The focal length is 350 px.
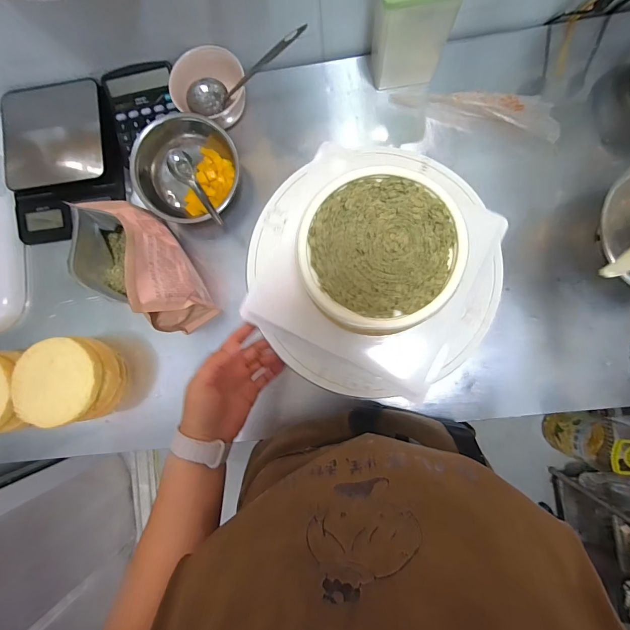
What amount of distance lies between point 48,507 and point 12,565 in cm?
14.0

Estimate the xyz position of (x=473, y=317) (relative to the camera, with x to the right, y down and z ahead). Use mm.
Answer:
(179, 3, 401)

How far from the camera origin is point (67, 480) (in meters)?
1.086

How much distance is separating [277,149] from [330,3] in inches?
8.84

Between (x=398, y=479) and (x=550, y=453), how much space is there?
53.02 inches

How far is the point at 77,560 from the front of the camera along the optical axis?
3.598ft

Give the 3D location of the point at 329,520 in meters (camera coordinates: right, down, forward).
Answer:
(0.009, 0.134, 0.232)

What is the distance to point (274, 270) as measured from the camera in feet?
1.396

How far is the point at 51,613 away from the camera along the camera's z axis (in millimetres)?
1016

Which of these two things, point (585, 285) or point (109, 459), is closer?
point (585, 285)

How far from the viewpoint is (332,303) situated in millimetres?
310

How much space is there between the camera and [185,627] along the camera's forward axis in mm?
201

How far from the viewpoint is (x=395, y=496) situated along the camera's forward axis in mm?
248

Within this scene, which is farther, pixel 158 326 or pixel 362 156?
pixel 158 326

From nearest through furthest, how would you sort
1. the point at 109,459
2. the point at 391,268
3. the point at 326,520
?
the point at 326,520
the point at 391,268
the point at 109,459

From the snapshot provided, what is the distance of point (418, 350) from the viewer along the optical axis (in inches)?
15.93

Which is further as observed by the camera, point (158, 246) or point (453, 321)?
point (158, 246)

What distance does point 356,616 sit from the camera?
17.4 centimetres

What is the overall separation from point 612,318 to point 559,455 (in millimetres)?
987

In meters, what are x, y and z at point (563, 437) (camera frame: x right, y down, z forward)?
(0.802, 0.396, 1.144)

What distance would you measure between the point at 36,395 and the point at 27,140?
39.2 centimetres

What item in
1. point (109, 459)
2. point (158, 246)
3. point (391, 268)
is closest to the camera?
point (391, 268)

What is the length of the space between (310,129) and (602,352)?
2.032 ft
